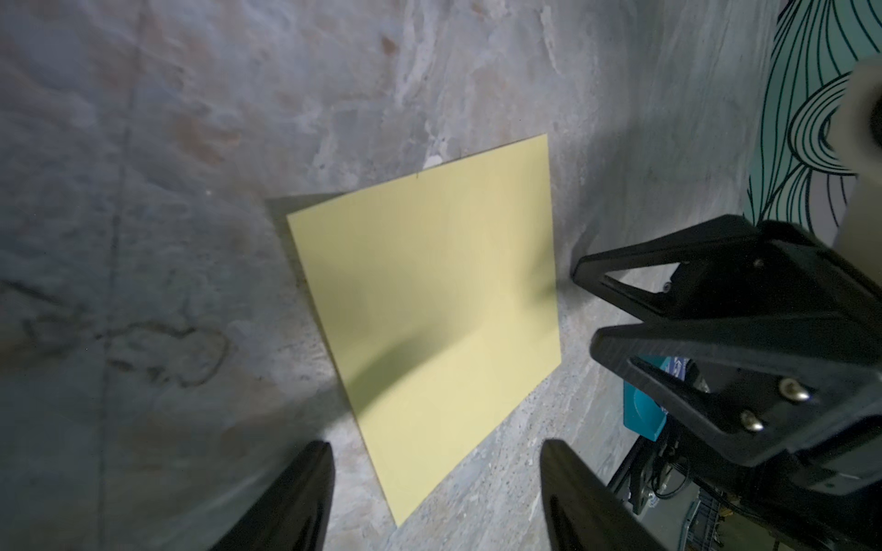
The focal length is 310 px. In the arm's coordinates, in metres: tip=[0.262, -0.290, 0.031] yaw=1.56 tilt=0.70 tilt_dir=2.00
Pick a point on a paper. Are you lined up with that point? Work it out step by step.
Paper: pixel (427, 253)
Going straight down, the gripper lands at: (396, 416)
Gap right in the image ≈ 0.013 m
Gap up in the image ≈ 0.055 m
Image right, in the arm's axes = (cos(yaw), sin(yaw)) = (cos(1.56), sin(1.56)) = (0.011, 1.000)
Image up, in the arm's axes = (-sin(yaw), cos(yaw)) = (-1.000, 0.011)
Move = gap right × image right + gap up × image up = 0.013 × (0.011, 1.000) + 0.055 × (-1.000, 0.011) = (-0.055, 0.014) m
Target = tip + move = (0.262, -0.290) + (-0.055, 0.014) = (0.207, -0.276) m
Distance to move = √((-0.055)² + 0.014²) = 0.057 m
Lined up (within 0.02 m)? 0.057 ≥ 0.02, so no
